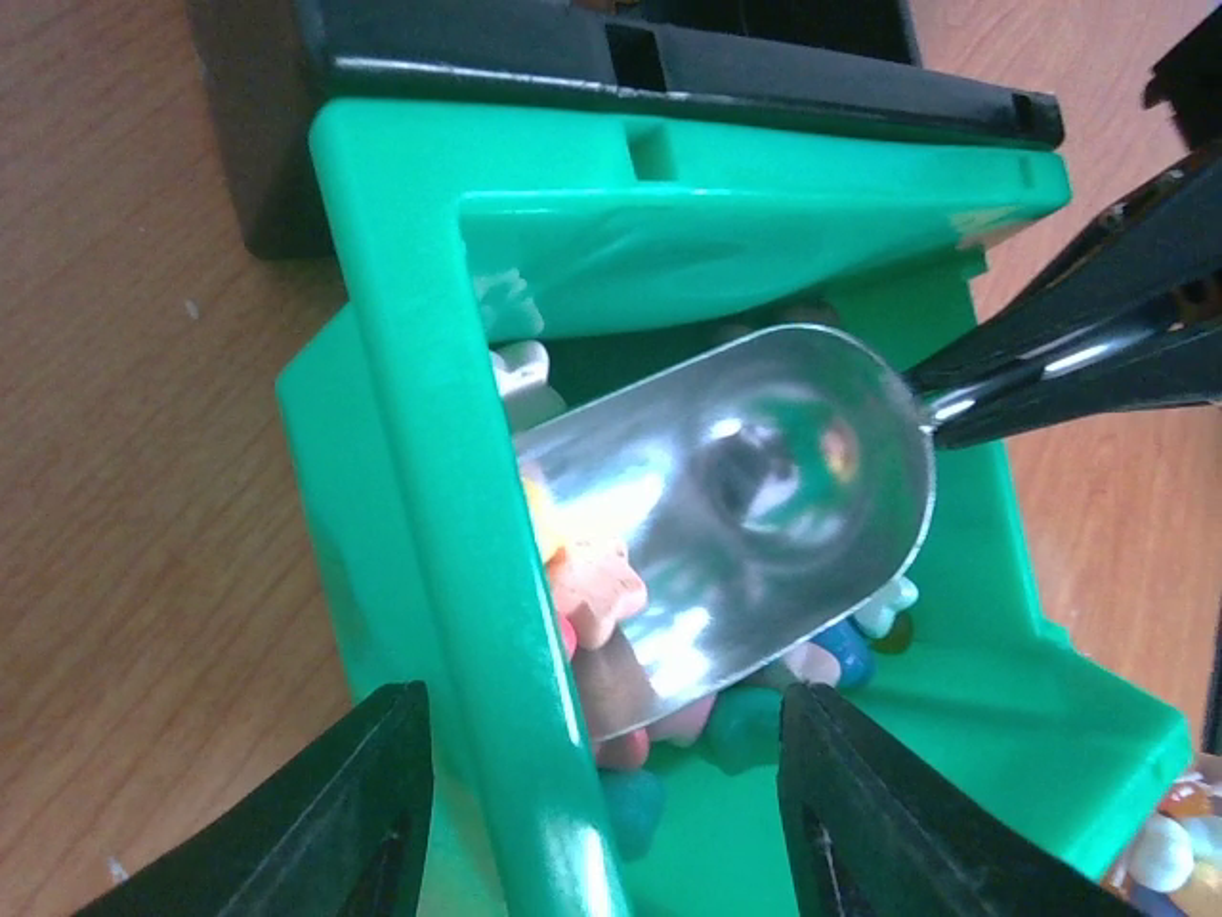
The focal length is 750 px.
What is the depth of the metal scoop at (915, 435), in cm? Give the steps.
Physical span ≈ 11.9 cm
Opposite edges: (630, 558), (1207, 310)
Span in the image = √((1207 − 630)² + (558 − 310)²) = 628 px
Distance = focal length × physical span / span in the image = 750 × 11.9 / 628 = 14.2 cm
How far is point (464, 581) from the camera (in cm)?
7.0
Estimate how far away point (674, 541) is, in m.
0.150
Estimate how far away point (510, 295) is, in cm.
10.5
